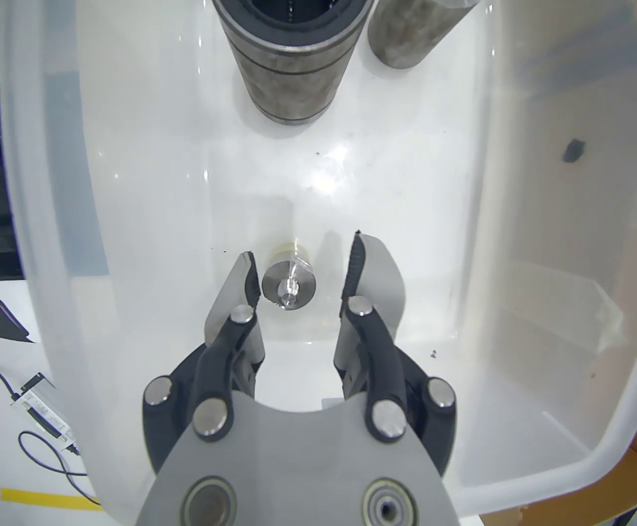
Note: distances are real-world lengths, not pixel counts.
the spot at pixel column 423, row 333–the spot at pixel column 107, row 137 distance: 23.8 centimeters.
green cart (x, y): Can't see any green cart.
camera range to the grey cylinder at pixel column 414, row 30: 9.7 centimeters.
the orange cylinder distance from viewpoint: No orange cylinder visible.
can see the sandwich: False.
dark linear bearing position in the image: column 293, row 60
